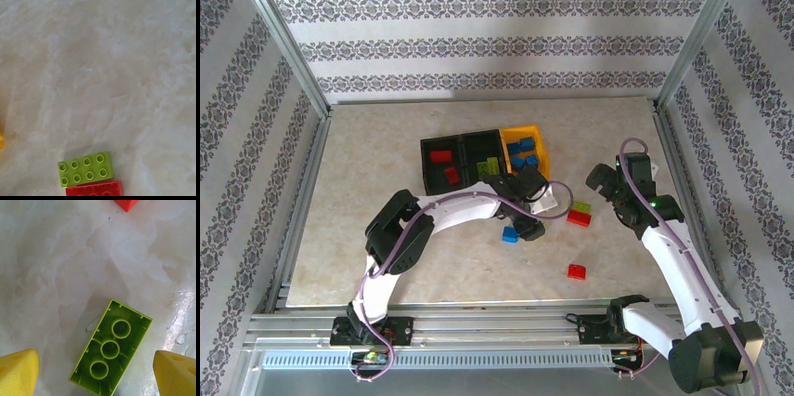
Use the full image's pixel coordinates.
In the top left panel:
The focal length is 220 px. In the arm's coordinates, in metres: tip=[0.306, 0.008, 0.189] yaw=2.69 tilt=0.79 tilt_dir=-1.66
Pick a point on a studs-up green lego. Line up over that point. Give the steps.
Studs-up green lego: pixel (85, 169)
Spot straight below the gripper: (139, 177)
Offset right in the picture: about -0.058 m
Offset up in the picture: about 0.011 m
Picture right, in the arm's axes = (cos(yaw), sin(yaw)) = (cos(2.69), sin(2.69)) = (-0.900, 0.436)
Picture up, in the arm's axes = (-sin(yaw), cos(yaw)) = (-0.436, -0.900)
Move = offset right * picture right + offset up * picture up = -0.058 * (-0.900, 0.436) + 0.011 * (-0.436, -0.900) = (0.047, -0.035) m
Goal = tip + move = (0.306, 0.008) + (0.047, -0.035) = (0.353, -0.027) m
Distance to move = sqrt(0.047^2 + (-0.035)^2) = 0.059 m
Lined up already (within 0.02 m)? 0.059 >= 0.02, so no
